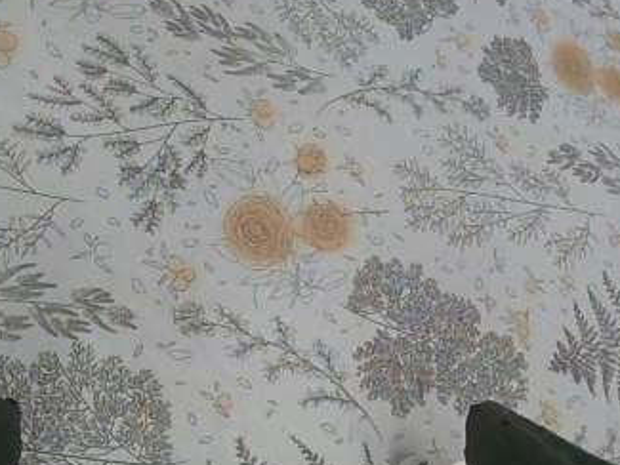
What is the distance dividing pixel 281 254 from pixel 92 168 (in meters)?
0.107

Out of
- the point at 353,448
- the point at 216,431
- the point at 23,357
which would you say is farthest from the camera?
the point at 353,448

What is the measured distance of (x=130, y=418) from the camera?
33.4 centimetres

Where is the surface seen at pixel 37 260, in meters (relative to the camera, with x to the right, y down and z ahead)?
(-0.126, 0.013, 0.336)

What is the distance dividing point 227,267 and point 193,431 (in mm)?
86

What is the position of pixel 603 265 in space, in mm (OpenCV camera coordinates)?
(195, 23, 510)

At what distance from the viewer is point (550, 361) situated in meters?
0.464

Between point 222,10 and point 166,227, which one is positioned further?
point 222,10

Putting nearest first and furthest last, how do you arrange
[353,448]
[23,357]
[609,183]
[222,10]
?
[23,357] → [353,448] → [222,10] → [609,183]

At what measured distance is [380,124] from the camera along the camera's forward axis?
456 millimetres

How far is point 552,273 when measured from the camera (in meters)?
0.486

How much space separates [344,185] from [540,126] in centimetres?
16.8

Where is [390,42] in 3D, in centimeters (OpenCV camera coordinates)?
(4.8, -11.6, 47.9)

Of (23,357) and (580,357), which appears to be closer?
(23,357)

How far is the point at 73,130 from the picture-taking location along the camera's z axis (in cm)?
36.5

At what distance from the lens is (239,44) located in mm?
426

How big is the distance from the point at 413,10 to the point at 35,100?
252 mm

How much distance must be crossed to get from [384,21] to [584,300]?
0.219 m

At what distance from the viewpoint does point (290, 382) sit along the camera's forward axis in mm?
377

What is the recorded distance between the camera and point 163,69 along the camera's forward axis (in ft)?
1.307

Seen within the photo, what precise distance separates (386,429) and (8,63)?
268 millimetres

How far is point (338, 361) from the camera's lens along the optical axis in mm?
394
